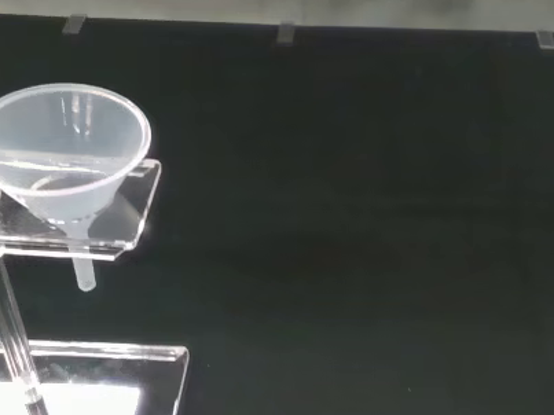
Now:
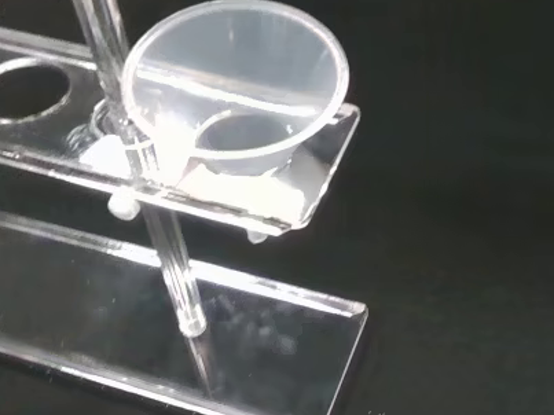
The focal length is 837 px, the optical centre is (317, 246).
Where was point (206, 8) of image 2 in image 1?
[28, 92]
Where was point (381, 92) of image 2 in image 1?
[169, 182]
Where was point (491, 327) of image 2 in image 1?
[294, 347]
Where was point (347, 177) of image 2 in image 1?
[151, 252]
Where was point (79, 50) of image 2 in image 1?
out of view
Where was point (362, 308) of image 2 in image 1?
[183, 350]
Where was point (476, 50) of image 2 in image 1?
[243, 141]
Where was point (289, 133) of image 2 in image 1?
[107, 185]
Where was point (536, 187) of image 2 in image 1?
[311, 237]
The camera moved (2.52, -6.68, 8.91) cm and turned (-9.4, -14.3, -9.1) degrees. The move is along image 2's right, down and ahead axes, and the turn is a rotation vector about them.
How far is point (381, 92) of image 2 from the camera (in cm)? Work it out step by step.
In image 1: (169, 182)
Lens distortion: small
Corrected for the turn = (169, 182) rotated by (9.4, 14.3, 9.1) degrees = (401, 36)
Shift in y = 36 − 92 = -56 px
Pixels from centre = 36 − 246 = -210 px
Depth = (focal length × move down − pixels from centre × move ahead) ÷ shift = (837 × (-6.68) − (-210) × 8.91) ÷ (-56) = (-5591.16 − (-1871.1)) ÷ (-56) = -3720.06 ÷ (-56) = 66.4 cm
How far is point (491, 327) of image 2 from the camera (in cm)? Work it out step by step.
In image 1: (294, 347)
Lens distortion: small
Corrected for the turn = (294, 347) rotated by (9.4, 14.3, 9.1) degrees = (500, 222)
Shift in y = 222 − 327 = -105 px
Pixels from centre = 222 − 246 = -24 px
Depth = (focal length × move down − pixels from centre × move ahead) ÷ shift = (837 × (-6.68) − (-24) × 8.91) ÷ (-105) = (-5591.16 − (-213.84)) ÷ (-105) = -5377.32 ÷ (-105) = 51.2 cm
